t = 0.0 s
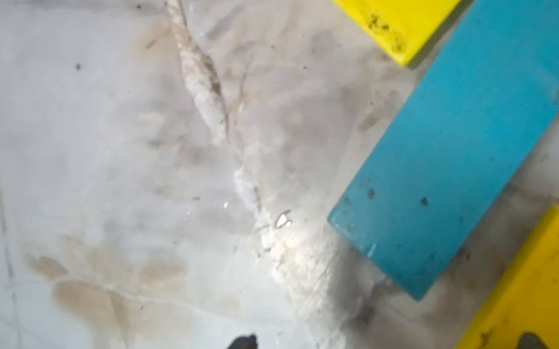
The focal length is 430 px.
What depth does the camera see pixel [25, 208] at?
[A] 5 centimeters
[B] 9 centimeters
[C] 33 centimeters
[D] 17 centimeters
D

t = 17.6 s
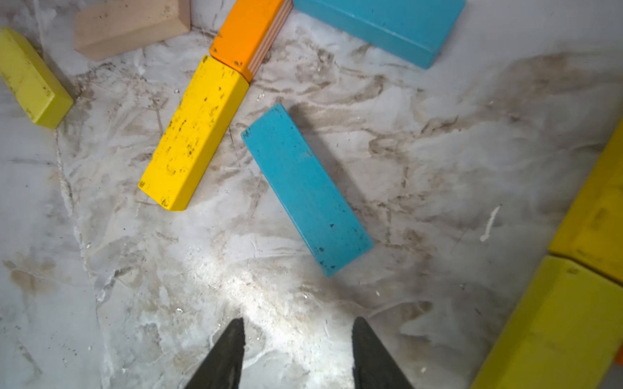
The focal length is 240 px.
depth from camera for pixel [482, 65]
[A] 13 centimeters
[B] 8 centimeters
A

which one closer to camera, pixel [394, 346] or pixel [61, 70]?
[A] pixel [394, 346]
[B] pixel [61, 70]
A

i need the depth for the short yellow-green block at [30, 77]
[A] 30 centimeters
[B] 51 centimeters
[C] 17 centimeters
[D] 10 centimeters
C

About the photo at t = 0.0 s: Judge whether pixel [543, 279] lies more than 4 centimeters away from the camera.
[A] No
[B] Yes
B

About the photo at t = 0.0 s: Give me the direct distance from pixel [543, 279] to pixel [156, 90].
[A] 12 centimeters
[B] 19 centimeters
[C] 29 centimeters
A

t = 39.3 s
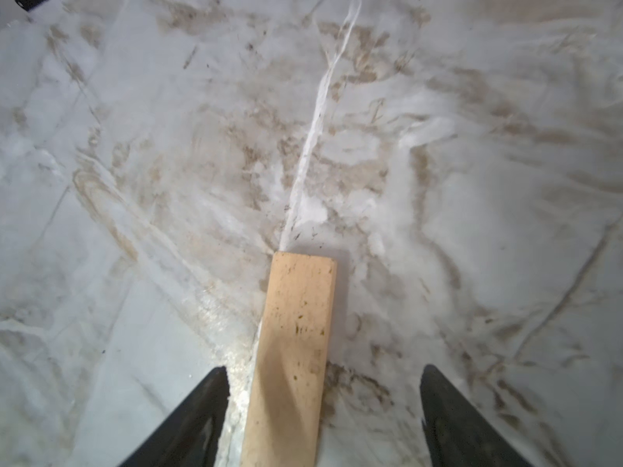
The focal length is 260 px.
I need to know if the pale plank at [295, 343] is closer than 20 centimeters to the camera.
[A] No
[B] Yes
B

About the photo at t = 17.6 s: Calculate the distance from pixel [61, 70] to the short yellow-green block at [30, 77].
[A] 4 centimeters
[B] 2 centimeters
B

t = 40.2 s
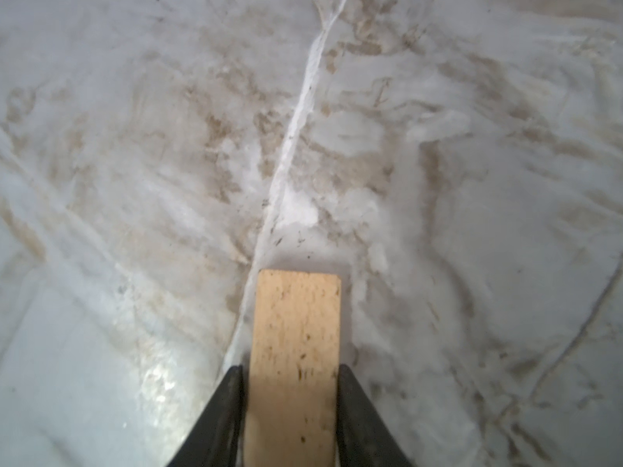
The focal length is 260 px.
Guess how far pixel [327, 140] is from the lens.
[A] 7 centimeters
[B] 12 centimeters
B

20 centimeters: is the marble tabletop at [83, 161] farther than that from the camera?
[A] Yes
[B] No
B

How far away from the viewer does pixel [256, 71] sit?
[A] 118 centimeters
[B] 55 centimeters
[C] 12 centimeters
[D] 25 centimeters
C

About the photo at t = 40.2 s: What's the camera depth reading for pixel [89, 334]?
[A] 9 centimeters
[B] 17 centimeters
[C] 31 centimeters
A

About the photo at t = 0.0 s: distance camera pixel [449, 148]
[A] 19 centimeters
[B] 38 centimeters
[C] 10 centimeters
C

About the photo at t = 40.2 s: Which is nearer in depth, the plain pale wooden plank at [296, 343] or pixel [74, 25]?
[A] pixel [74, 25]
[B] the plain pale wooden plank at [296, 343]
B

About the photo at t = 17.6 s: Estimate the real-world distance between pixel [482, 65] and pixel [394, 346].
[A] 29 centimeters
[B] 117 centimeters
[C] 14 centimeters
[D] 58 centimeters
C

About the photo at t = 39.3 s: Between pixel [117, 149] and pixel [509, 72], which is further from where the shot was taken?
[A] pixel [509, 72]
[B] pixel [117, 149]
B

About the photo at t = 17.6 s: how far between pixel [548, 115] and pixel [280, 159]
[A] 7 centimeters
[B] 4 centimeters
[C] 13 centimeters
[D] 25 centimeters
C

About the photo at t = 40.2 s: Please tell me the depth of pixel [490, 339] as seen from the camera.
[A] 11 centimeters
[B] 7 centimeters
A

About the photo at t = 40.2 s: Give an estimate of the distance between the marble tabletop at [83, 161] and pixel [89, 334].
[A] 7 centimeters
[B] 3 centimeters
A

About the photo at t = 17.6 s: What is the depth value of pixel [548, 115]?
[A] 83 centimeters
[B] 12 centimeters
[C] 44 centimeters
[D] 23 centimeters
B

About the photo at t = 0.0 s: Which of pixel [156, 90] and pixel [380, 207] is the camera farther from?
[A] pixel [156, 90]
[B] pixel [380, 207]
A

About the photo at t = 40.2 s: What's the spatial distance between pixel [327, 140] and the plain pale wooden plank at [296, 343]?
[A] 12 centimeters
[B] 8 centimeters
B

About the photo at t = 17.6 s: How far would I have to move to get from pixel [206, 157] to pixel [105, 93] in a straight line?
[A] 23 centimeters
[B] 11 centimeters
B

